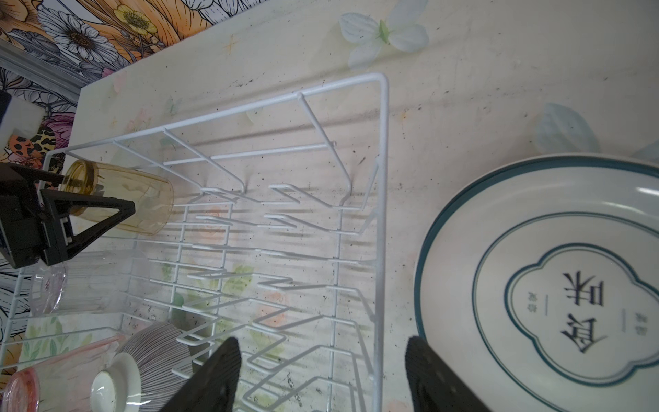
From the wrist camera's view, if the gripper slides left, is it moving away from or toward the amber tumbler located at x=142, y=199?
toward

The amber tumbler located at x=142, y=199 would vanish from the frame earliest under a pan in which direction, left or right?
right

